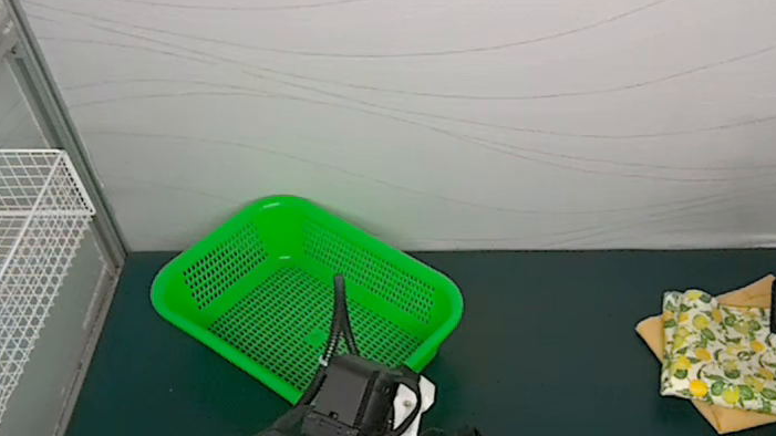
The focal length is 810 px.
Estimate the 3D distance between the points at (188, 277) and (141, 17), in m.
0.33
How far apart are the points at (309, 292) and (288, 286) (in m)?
0.04
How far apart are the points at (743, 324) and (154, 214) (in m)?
0.87
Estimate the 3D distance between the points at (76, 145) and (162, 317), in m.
0.28
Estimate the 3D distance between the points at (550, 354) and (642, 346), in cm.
13.2
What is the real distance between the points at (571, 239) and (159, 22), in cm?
64.0
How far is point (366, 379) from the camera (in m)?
0.67
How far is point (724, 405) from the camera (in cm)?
102.7
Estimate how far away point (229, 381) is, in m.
1.00
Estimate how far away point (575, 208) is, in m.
1.22
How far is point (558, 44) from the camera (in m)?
1.01
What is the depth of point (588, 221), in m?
1.27
